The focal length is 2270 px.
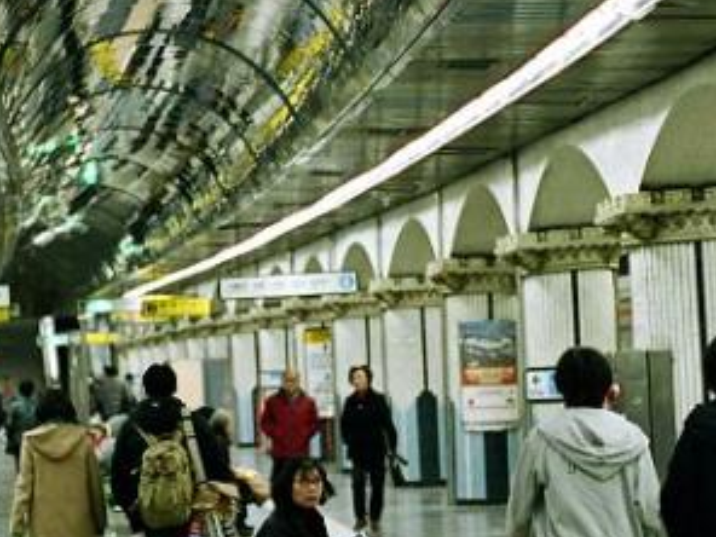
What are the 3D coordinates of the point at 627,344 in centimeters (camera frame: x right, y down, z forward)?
(326, 92, 2775)

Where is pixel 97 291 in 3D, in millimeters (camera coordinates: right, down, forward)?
(-8177, 724, 71226)

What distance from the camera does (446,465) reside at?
1111 inches

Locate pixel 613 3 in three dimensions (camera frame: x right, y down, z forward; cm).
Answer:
(146, -151, 1305)

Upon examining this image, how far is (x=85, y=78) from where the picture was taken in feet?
83.8

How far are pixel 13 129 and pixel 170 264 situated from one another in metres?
28.4

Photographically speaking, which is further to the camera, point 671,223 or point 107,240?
point 107,240

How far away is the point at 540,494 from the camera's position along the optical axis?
8.61 m

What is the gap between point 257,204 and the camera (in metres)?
30.2

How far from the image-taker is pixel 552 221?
75.6 feet

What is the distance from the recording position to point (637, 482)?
8.60m

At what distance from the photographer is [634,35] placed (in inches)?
581

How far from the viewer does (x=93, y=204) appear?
43.7 metres

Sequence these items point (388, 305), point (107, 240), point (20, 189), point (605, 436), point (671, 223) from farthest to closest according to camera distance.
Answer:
point (107, 240) → point (388, 305) → point (20, 189) → point (671, 223) → point (605, 436)

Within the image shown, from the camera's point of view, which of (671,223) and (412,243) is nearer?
(671,223)

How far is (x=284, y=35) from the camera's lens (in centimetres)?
2223

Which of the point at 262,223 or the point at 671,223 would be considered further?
the point at 262,223

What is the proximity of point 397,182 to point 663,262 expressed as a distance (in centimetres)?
719

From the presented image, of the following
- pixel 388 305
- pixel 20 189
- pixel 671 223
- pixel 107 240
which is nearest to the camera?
pixel 671 223

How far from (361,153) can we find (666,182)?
411 centimetres

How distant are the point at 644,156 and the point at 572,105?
2.98 ft

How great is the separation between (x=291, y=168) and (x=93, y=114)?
5332mm

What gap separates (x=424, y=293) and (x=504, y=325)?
6915mm
